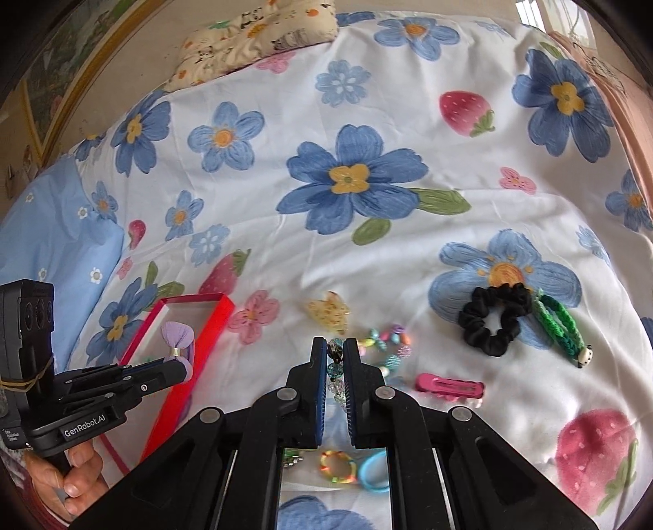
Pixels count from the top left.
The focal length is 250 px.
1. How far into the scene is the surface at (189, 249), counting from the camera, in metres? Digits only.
0.487
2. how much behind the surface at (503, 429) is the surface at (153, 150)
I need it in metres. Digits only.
0.317
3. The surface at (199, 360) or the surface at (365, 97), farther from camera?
surface at (365, 97)
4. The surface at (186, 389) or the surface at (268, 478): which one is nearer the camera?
surface at (268, 478)
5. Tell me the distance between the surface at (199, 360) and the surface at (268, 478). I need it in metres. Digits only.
0.275
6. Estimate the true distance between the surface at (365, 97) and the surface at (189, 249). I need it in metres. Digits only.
0.487
